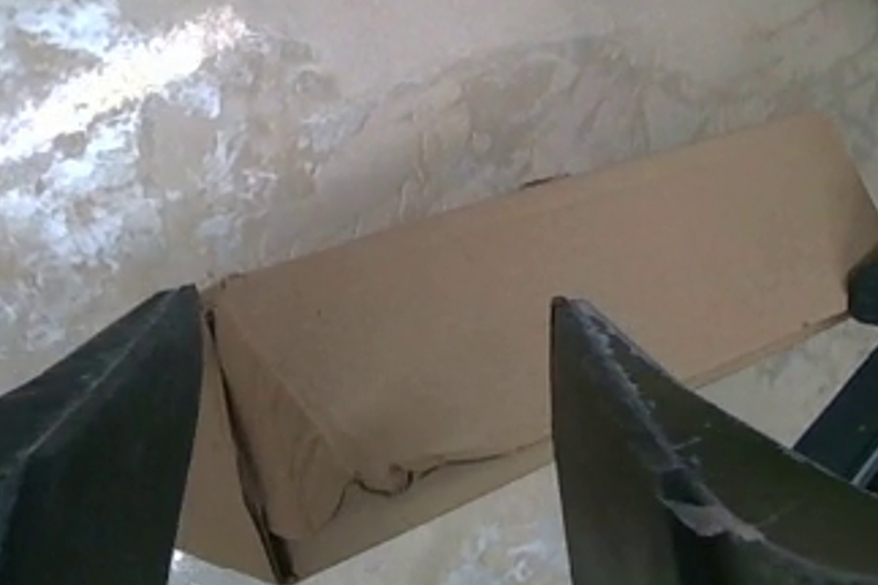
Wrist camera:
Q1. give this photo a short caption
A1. gripper over a worn cardboard box

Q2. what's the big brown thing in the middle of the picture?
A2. it's a cardboard box with torn, creased edges.

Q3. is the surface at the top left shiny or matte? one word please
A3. shiny

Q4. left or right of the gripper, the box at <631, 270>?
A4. Right

